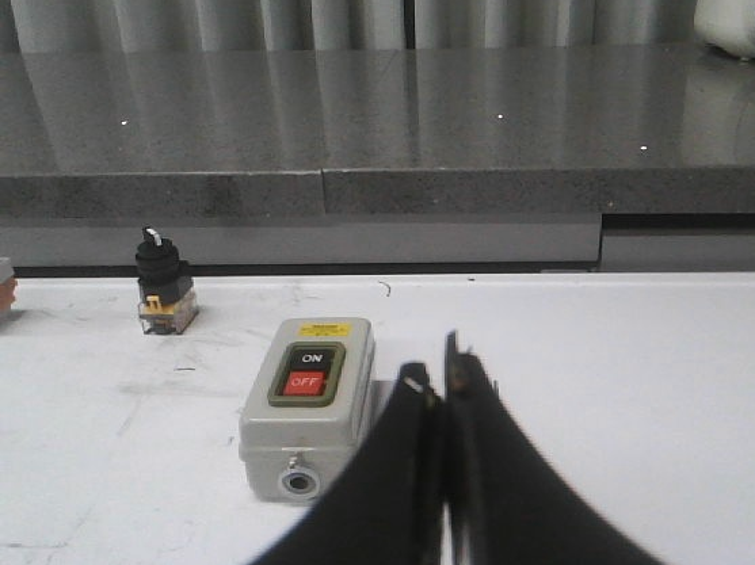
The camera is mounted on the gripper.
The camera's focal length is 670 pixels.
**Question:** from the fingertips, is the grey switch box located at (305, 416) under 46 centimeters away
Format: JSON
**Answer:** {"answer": true}

